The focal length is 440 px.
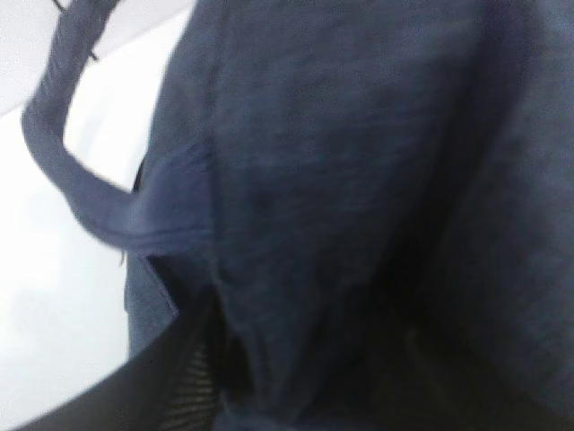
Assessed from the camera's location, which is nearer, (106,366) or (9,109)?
(106,366)

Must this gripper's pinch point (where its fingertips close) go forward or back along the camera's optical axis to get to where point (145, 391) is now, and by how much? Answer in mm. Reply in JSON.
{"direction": "back", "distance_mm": 49}

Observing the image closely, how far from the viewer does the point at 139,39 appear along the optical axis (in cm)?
42.2

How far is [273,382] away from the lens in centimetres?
9.6

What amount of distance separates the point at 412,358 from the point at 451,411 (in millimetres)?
16

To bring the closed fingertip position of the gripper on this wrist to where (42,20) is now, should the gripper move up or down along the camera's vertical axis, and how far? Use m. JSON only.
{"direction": "up", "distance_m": 0.180}

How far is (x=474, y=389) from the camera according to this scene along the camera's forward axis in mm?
72

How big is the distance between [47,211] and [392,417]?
0.330 meters

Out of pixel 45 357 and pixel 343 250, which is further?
pixel 45 357

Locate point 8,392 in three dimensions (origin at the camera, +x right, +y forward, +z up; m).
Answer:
(-0.175, 0.279, -0.121)

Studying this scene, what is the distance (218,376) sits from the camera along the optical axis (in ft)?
0.327

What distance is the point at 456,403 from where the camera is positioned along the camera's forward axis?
2.65 inches

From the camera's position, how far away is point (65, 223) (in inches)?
13.17

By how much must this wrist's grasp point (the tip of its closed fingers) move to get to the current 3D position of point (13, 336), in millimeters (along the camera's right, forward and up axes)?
(-185, 176, -59)

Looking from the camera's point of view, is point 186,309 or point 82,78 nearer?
point 186,309

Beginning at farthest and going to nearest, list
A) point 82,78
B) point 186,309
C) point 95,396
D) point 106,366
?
point 82,78 > point 106,366 > point 186,309 > point 95,396

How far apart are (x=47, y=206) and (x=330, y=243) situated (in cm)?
30.9

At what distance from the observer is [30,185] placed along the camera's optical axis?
358 mm

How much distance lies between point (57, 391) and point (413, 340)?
0.873ft

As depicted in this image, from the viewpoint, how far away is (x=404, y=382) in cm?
7.8

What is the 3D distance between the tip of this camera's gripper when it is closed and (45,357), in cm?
23.8

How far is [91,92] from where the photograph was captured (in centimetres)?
39.8

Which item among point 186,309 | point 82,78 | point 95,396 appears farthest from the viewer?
point 82,78

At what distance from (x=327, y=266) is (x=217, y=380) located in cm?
3.5

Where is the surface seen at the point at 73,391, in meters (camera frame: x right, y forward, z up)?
(-0.131, 0.272, -0.117)

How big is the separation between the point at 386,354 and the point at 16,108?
43.2 cm

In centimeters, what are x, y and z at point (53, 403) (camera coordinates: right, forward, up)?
(-14.2, 27.1, -12.3)
